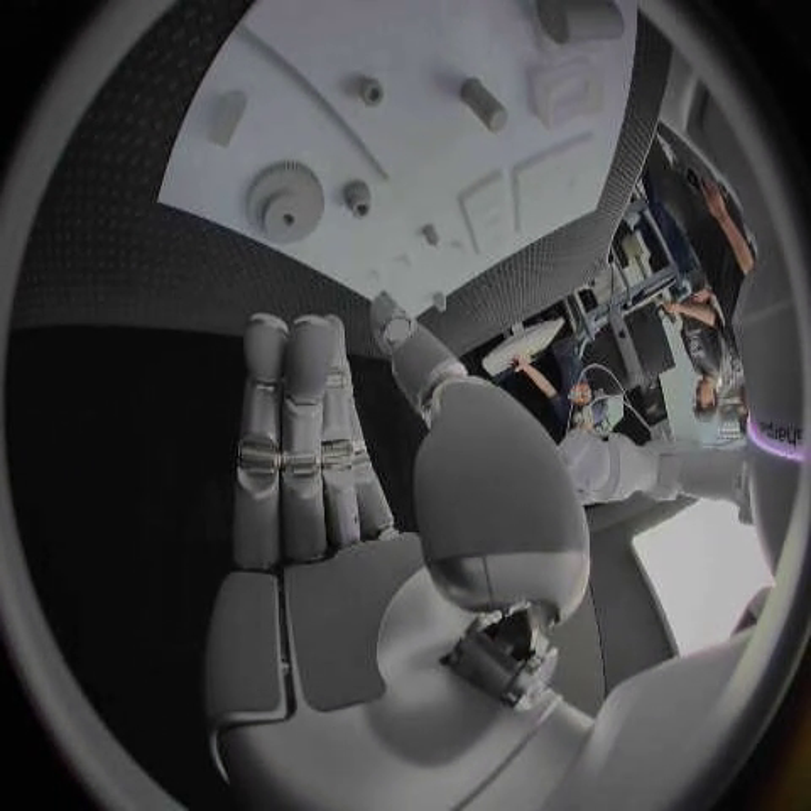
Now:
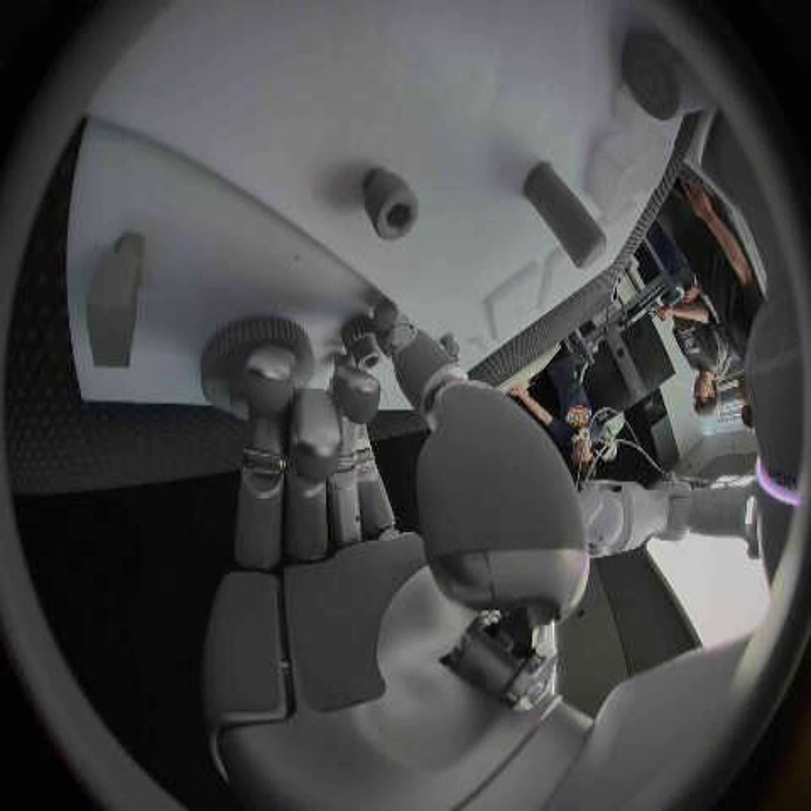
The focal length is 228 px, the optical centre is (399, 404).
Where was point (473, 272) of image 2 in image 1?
[442, 165]
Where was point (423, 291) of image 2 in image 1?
[399, 164]
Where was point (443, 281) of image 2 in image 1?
[415, 160]
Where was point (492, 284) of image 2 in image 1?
[463, 184]
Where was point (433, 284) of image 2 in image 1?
[407, 161]
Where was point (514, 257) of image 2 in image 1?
[478, 161]
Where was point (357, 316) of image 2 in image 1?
[355, 181]
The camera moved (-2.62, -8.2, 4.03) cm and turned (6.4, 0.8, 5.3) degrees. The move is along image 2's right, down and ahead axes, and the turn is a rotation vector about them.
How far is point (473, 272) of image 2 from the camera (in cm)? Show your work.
Match in image 1: (442, 165)
Lens distortion: too large to triangulate
Estimated depth ≈ 12.9 cm
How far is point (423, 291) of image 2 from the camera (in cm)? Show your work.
Match in image 1: (399, 164)
Lens distortion: too large to triangulate
Estimated depth ≈ 11.0 cm
